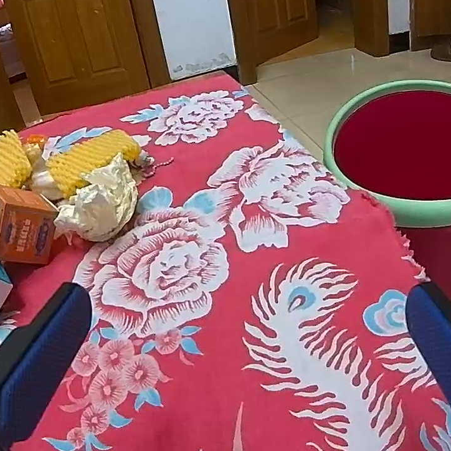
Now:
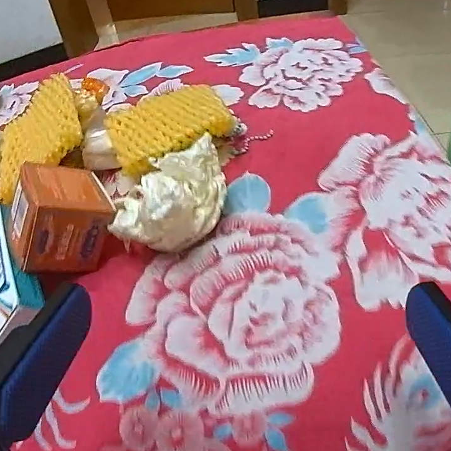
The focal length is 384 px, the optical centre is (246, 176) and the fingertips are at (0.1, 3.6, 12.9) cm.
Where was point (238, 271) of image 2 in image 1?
[151, 245]
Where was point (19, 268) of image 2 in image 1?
out of view
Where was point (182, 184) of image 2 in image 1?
[105, 190]
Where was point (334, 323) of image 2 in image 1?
[223, 264]
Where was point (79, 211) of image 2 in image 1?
[33, 209]
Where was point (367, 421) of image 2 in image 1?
[258, 322]
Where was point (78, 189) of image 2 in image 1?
[32, 198]
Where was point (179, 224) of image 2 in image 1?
[105, 214]
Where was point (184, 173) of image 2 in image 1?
[106, 181]
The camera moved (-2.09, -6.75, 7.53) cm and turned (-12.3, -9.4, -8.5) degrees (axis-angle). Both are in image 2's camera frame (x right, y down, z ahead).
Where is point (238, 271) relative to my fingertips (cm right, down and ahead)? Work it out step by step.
In image 1: (151, 245)
Lens distortion: small
Corrected for the turn = (151, 245) rotated by (12.3, 9.4, 8.5) degrees = (214, 152)
Shift in y = 152 - 271 = -119 px
Pixels from centre = 152 - 176 = -24 px
Depth = (focal length × move down - pixels from centre × move ahead) / shift = (384 × (-6.75) - (-24) × 7.53) / (-119) = (-2592 - (-180.72)) / (-119) = -2411.28 / (-119) = 20.3 cm
Right of the camera ≈ -0.4 cm
Down from the camera ≈ 5.2 cm
Offset = (right, down, depth) - fingertips = (-0.4, 5.2, 20.3) - (0.1, 3.6, 12.9) = (-0.5, 1.6, 7.4) cm
Would closing now pinch that exact spot? no
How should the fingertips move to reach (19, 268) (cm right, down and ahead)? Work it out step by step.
In image 1: out of view, so can't triangulate
Depth by eye ≈ 17.7 cm
Right of the camera ≈ -12.3 cm
Down from the camera ≈ 5.0 cm
Offset = (right, down, depth) - fingertips = (-12.3, 5.0, 17.7) - (0.1, 3.6, 12.9) = (-12.4, 1.4, 4.8) cm
Would closing now pinch that exact spot? no
